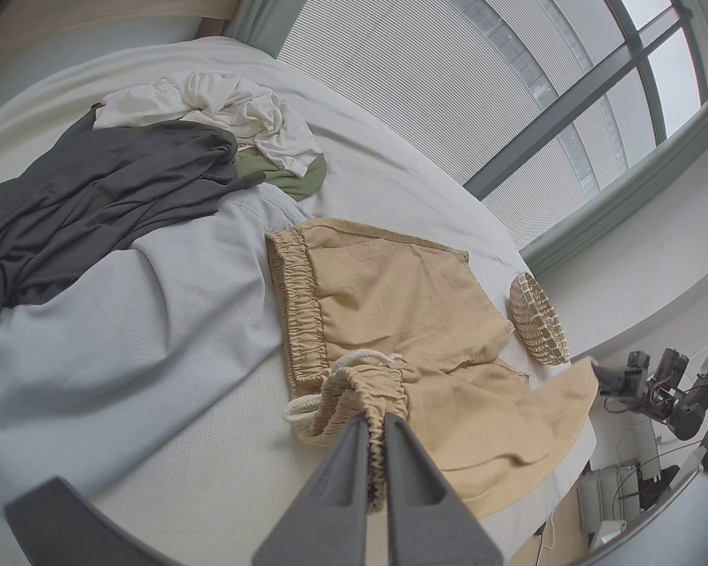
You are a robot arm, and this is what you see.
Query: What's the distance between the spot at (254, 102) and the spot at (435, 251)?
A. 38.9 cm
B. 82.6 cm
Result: A
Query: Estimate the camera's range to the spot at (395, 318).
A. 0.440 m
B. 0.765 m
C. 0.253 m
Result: C
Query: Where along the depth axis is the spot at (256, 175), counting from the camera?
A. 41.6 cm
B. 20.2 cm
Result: B
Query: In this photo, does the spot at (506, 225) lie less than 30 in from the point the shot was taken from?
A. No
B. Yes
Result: A
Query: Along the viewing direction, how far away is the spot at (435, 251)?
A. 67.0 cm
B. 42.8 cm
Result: B
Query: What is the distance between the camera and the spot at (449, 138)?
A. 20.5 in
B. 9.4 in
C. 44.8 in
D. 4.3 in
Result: C
